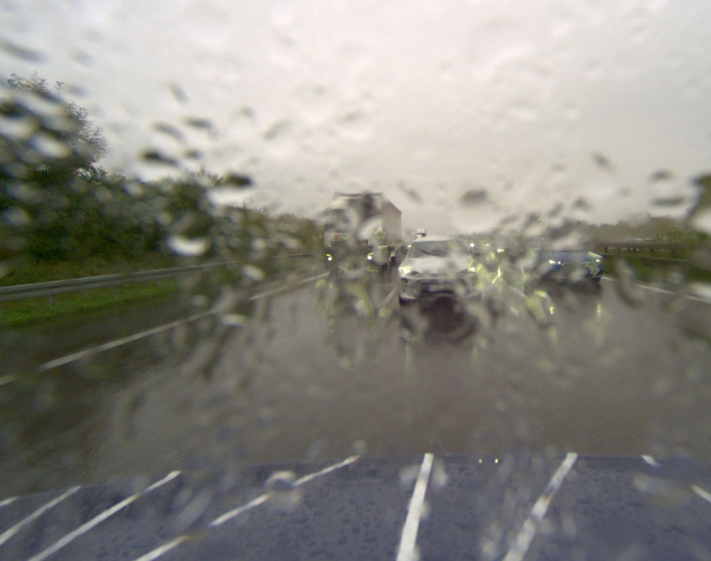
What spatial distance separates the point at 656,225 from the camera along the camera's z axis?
61087 mm

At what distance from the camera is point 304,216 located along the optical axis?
58.9 meters

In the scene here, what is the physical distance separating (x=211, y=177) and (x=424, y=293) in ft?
75.5

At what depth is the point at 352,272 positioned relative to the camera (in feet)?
65.3

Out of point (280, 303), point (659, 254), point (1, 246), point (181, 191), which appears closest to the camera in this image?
point (280, 303)

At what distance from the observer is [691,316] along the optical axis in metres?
10.5

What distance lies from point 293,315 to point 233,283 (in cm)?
1028

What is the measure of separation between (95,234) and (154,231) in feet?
12.1

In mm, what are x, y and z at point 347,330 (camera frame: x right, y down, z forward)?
(-63, 915, 8118)

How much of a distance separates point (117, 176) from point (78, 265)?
4.77 meters

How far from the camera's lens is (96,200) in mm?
18717

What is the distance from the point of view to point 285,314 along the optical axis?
1048 cm

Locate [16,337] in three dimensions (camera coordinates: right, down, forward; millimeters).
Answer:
(-6744, 1082, 10252)

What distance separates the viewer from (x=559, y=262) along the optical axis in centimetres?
1226

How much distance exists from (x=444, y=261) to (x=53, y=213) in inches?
558

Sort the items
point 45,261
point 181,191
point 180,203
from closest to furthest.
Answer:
point 45,261, point 180,203, point 181,191

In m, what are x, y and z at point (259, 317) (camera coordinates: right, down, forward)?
(-2.00, 0.79, 10.13)

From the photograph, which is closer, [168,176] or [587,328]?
[587,328]

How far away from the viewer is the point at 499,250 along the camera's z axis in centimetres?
2591

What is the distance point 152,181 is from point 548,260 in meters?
21.3

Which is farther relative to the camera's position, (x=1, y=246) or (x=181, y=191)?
(x=181, y=191)

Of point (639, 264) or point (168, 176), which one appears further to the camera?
point (168, 176)

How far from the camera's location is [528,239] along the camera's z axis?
3169cm
